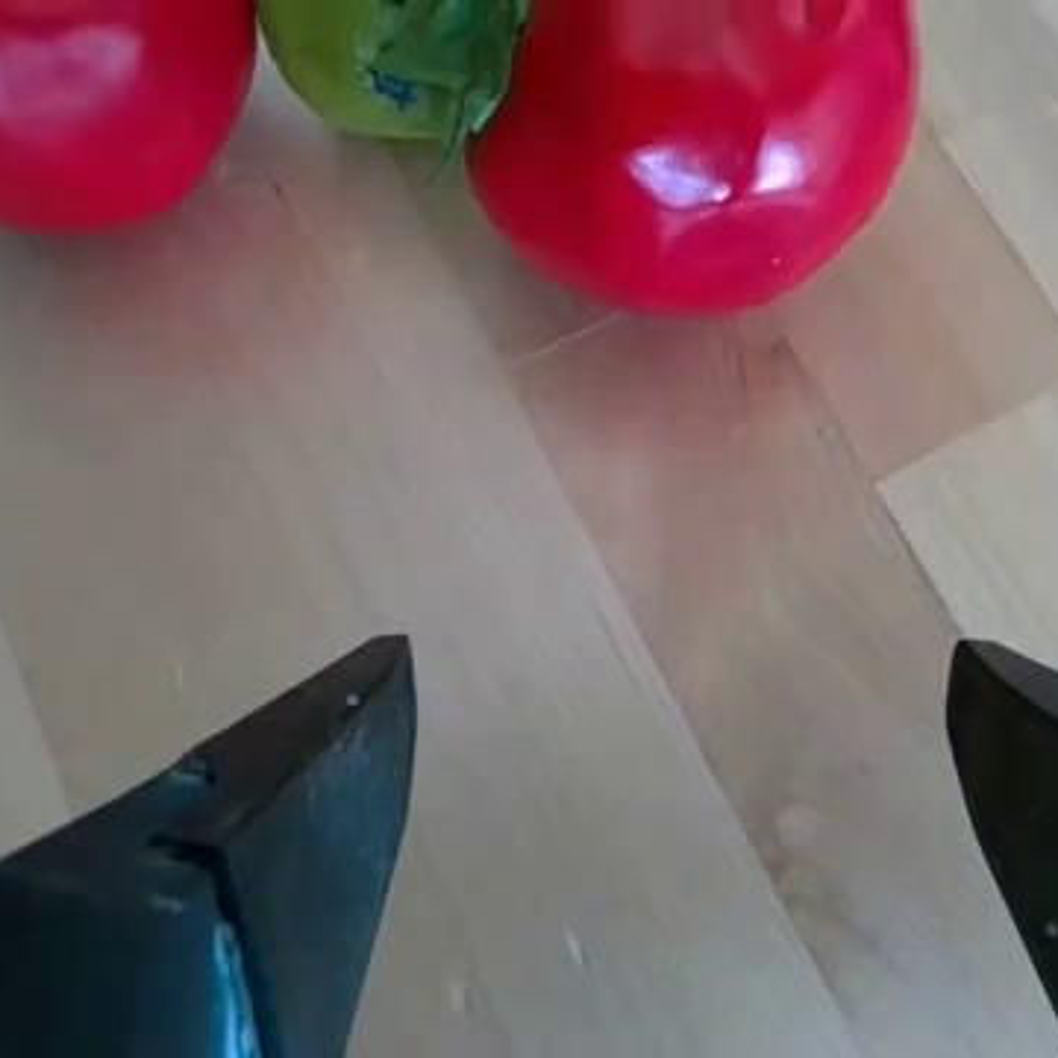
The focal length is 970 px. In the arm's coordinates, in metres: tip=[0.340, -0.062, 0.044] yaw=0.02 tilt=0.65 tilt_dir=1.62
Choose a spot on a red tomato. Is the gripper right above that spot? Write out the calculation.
Red tomato: pixel (48, 107)
Spot straight below the gripper: (678, 731)
Gap right in the image ~ -0.088 m
Gap up in the image ~ 0.081 m
Image right, in the arm's axes = (cos(yaw), sin(yaw)) = (cos(0.02), sin(0.02)) = (1.000, 0.020)
Image up, in the arm's axes = (-sin(yaw), cos(yaw)) = (-0.020, 1.000)
Move = gap right * image right + gap up * image up = -0.088 * (1.000, 0.020) + 0.081 * (-0.020, 1.000) = (-0.090, 0.079) m
New position = tip + move = (0.340, -0.062) + (-0.090, 0.079) = (0.250, 0.017) m
Distance to move = sqrt((-0.090)**2 + 0.079**2) = 0.120 m
Lined up (within 0.02 m)? 0.120 >= 0.02, so no
